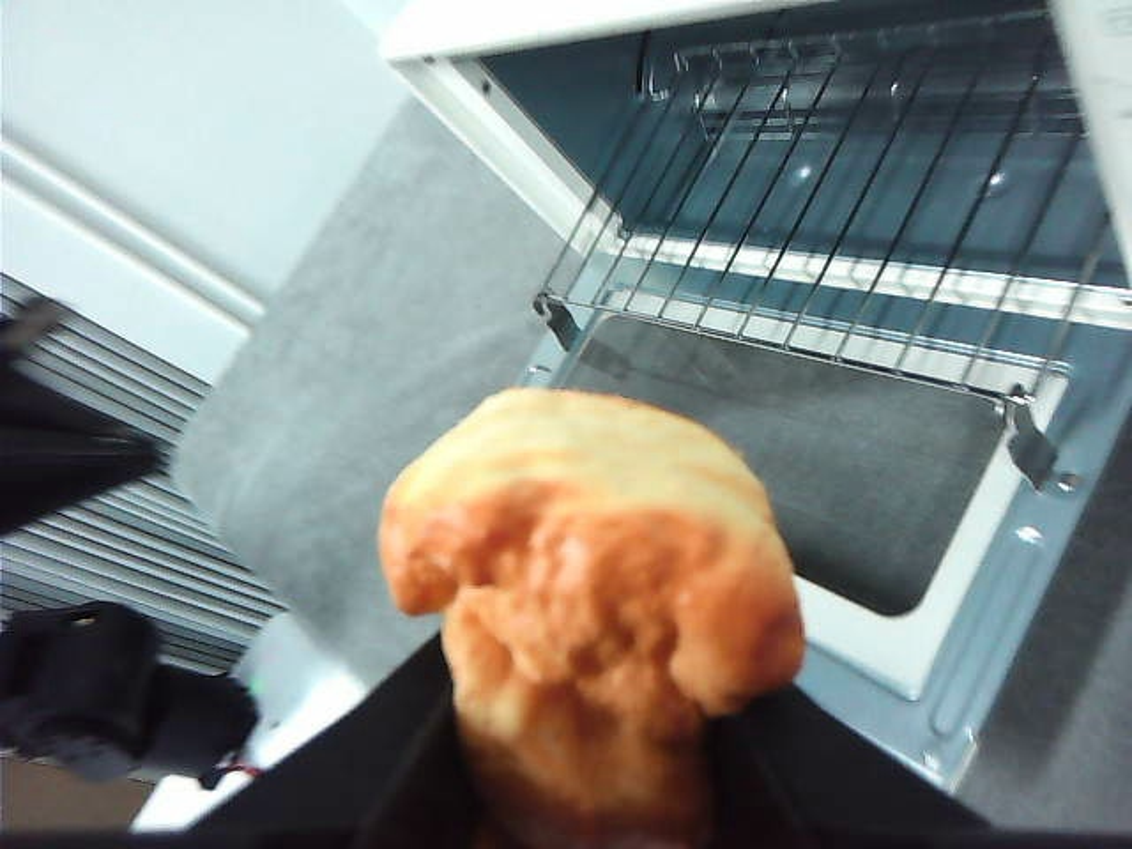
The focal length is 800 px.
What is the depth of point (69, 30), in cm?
115.3
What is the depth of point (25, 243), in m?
1.206
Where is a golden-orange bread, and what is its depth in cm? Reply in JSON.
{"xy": [591, 540], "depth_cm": 7.9}
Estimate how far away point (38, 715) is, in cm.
41.6
